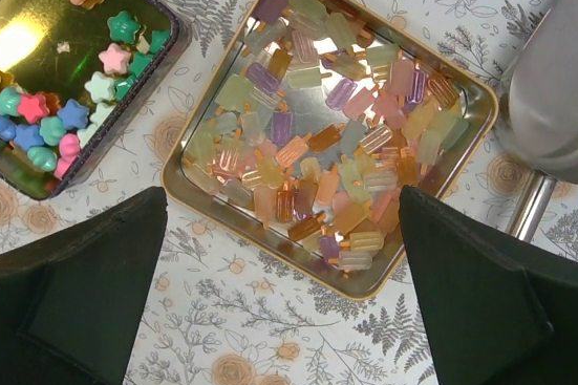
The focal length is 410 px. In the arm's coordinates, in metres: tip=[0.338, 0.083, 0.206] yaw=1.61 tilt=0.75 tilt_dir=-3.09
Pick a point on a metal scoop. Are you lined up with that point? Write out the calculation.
Metal scoop: at (560, 91)
Spot straight below the gripper: (289, 139)
Gap right in the picture ≈ 0.214 m
Gap up in the picture ≈ 0.040 m
Picture right, in the arm's axes = (cos(yaw), sin(yaw)) = (cos(1.61), sin(1.61)) = (-0.039, 0.999)
Picture up, in the arm's axes = (-sin(yaw), cos(yaw)) = (-0.999, -0.039)
Move = gap right · picture right + gap up · picture up = 0.214 · (-0.039, 0.999) + 0.040 · (-0.999, -0.039) = (-0.048, 0.212) m
New position = tip + move = (0.338, 0.083) + (-0.048, 0.212) = (0.290, 0.295) m
Distance to move = √((-0.048)² + 0.212²) = 0.217 m
Lined up (within 0.02 m)? 0.217 ≥ 0.02, so no
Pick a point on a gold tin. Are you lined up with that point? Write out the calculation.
Gold tin: at (478, 99)
Spot straight below the gripper: (289, 139)
Gap right in the picture ≈ 0.139 m
Gap up in the picture ≈ 0.034 m
Picture right, in the arm's axes = (cos(yaw), sin(yaw)) = (cos(1.61), sin(1.61)) = (-0.039, 0.999)
Picture up, in the arm's axes = (-sin(yaw), cos(yaw)) = (-0.999, -0.039)
Move = gap right · picture right + gap up · picture up = 0.139 · (-0.039, 0.999) + 0.034 · (-0.999, -0.039) = (-0.039, 0.138) m
New position = tip + move = (0.338, 0.083) + (-0.039, 0.138) = (0.299, 0.221) m
Distance to move = √((-0.039)² + 0.138²) = 0.143 m
Lined up (within 0.02 m)? 0.143 ≥ 0.02, so no
